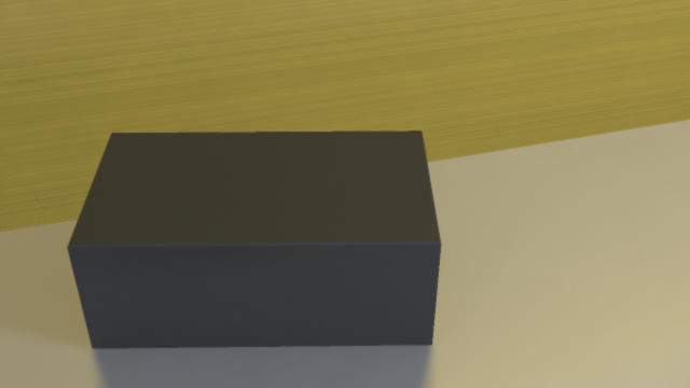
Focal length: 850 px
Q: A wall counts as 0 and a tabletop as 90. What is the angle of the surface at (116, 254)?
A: 0°
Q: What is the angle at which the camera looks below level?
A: 36°
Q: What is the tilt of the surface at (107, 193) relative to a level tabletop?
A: 0°
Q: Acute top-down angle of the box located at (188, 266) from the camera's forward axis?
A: 89°
